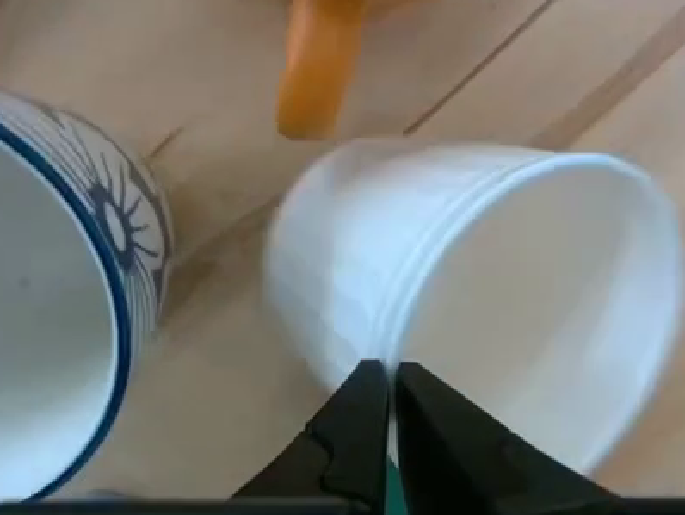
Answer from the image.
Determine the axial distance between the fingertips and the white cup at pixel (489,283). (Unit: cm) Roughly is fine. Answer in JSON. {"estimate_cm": 5}
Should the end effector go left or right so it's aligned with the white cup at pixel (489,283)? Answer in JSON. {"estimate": "right"}
